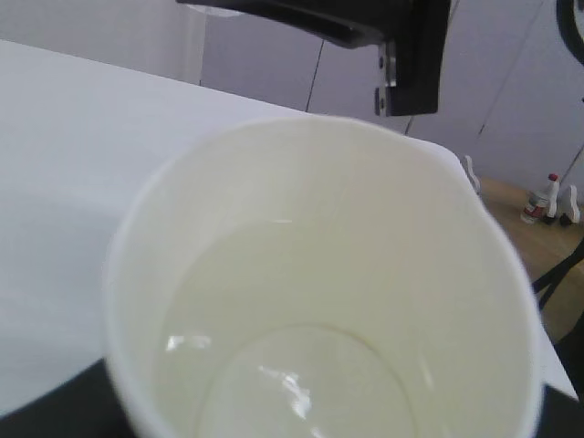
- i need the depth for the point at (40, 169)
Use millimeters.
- 307 mm from the camera.
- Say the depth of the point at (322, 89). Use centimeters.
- About 156.5 cm.
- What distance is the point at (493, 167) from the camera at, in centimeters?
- Looks like 191.5 cm.
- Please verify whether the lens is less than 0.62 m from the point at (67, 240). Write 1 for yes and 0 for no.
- 1
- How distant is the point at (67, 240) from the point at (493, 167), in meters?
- Around 1.933 m.
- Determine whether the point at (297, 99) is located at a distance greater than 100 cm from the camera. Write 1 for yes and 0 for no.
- 1
